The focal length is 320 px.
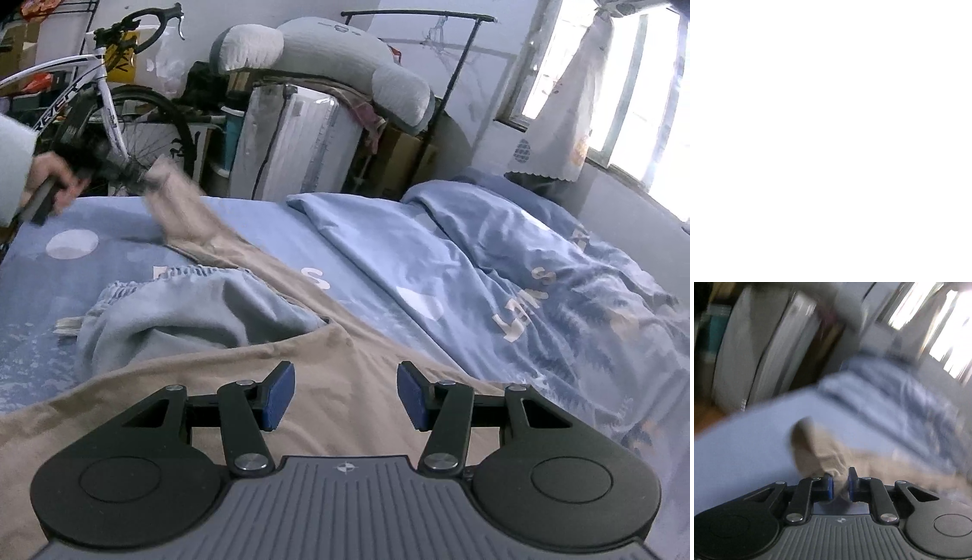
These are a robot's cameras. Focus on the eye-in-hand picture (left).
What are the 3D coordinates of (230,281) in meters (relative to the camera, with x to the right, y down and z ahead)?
(-0.103, -0.009, 0.279)

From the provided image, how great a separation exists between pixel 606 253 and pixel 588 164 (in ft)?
1.260

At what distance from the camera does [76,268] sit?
325mm

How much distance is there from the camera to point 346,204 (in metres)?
0.773

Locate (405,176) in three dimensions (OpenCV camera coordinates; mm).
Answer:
(255, -477, 1268)

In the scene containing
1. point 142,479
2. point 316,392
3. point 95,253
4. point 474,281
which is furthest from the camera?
point 474,281

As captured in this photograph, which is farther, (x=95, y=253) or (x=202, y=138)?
(x=202, y=138)

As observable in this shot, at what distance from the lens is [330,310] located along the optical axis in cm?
44.6

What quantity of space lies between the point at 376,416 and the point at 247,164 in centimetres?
105.0

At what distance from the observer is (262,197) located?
1021mm

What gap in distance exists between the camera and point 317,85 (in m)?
0.911

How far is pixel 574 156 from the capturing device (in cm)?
82.7

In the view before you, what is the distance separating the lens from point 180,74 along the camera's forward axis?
118.2cm

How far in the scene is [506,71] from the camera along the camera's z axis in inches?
40.41

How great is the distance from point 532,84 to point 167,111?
1.539 meters

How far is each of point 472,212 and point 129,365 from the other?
33.69 inches

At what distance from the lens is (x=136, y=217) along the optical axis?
47.6 centimetres

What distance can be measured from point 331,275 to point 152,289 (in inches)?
13.07

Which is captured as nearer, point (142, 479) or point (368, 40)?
point (142, 479)

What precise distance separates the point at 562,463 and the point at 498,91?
4.926 feet

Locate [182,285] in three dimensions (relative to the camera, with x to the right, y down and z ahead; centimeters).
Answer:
(-14.1, -0.5, 25.7)

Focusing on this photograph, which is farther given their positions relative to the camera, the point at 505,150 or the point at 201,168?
the point at 201,168

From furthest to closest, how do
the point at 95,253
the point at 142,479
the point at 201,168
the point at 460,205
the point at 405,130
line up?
the point at 201,168 > the point at 405,130 > the point at 460,205 > the point at 95,253 > the point at 142,479
